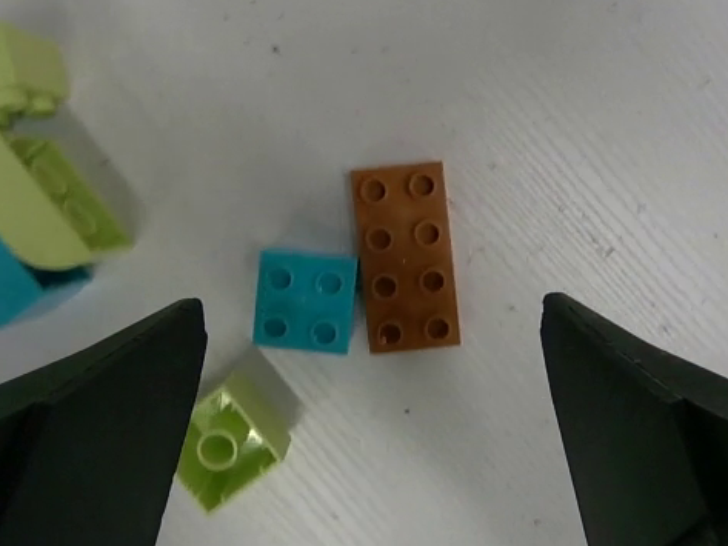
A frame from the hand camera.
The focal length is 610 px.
Is the orange brick @ <399, 202> within a radius of 0.027 m around the gripper fingertips? (yes/no)
no
